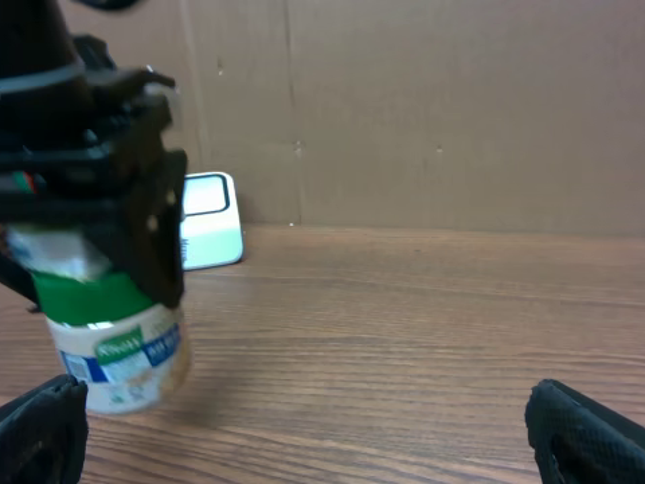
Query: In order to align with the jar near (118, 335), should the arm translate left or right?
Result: Left
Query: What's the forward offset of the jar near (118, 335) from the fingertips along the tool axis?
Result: 4.0 in
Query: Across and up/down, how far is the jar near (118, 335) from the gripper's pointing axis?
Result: Left 3.9 in, down 2.3 in
